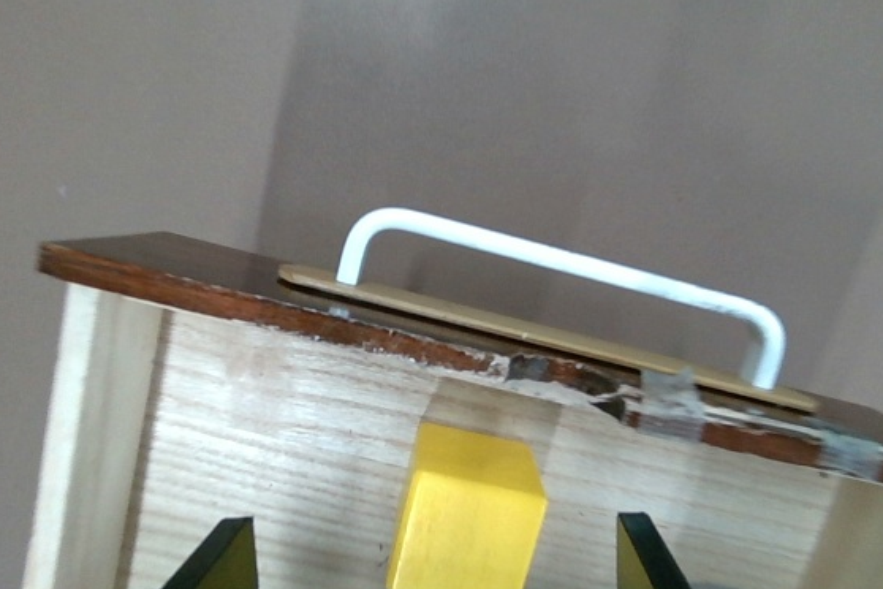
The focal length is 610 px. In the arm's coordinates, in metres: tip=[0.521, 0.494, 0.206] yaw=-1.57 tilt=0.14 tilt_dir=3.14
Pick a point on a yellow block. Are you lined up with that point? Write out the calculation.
Yellow block: at (475, 505)
Going straight down, the gripper lands at: (448, 391)
Offset right in the image ~ 0.010 m
Offset up in the image ~ -0.022 m
Image right, in the arm's axes = (cos(yaw), sin(yaw)) = (cos(-1.57), sin(-1.57)) = (0.001, -1.000)
Image up, in the arm's axes = (-sin(yaw), cos(yaw)) = (1.000, 0.001)
Move = offset right * image right + offset up * image up = 0.010 * (0.001, -1.000) + (-0.022) * (1.000, 0.001) = (-0.022, -0.010) m
Target = tip + move = (0.521, 0.494) + (-0.022, -0.010) = (0.499, 0.484) m
Length of the move = sqrt((-0.022)**2 + (-0.010)**2) = 0.024 m
Lined up (within 0.02 m)? 0.024 >= 0.02, so no
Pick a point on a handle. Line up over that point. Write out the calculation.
Handle: at (763, 363)
Going straight down, the gripper lands at: (448, 391)
Offset right in the image ~ 0.117 m
Offset up in the image ~ 0.019 m
Image right, in the arm's axes = (cos(yaw), sin(yaw)) = (cos(-1.57), sin(-1.57)) = (0.001, -1.000)
Image up, in the arm's axes = (-sin(yaw), cos(yaw)) = (1.000, 0.001)
Move = offset right * image right + offset up * image up = 0.117 * (0.001, -1.000) + 0.019 * (1.000, 0.001) = (0.019, -0.117) m
Target = tip + move = (0.521, 0.494) + (0.019, -0.117) = (0.540, 0.377) m
Length of the move = sqrt(0.019**2 + (-0.117)**2) = 0.119 m
Lined up before moving (within 0.02 m)? 0.119 >= 0.02, so no
